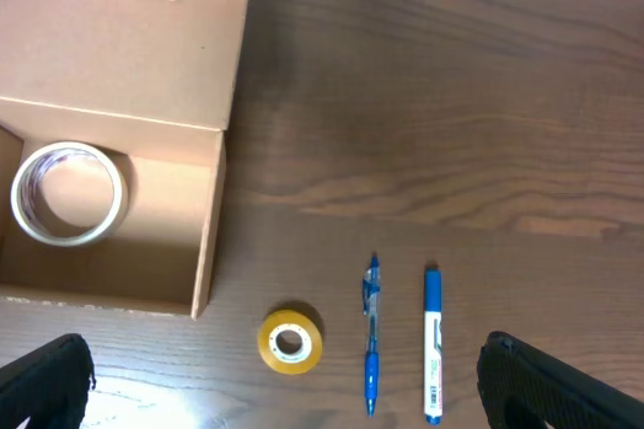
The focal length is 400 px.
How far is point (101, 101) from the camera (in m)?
0.280
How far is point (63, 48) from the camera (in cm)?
29.1
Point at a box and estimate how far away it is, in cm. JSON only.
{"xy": [101, 73], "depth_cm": 28.8}
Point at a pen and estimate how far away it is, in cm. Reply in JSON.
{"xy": [371, 284], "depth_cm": 37.5}
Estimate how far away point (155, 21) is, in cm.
31.2
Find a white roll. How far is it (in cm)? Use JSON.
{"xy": [57, 153], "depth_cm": 35.3}
